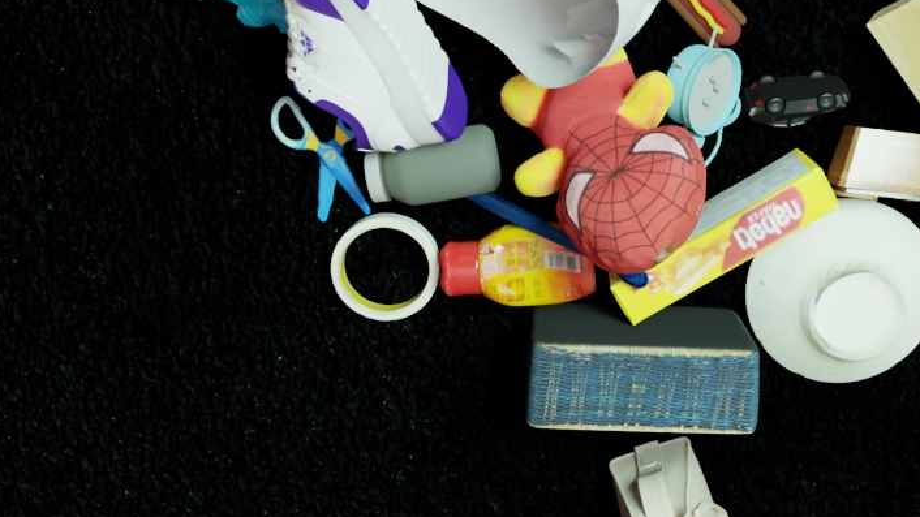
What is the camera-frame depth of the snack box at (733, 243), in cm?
102.4
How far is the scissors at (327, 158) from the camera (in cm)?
103.4
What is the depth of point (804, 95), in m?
1.016
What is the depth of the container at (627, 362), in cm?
101.4
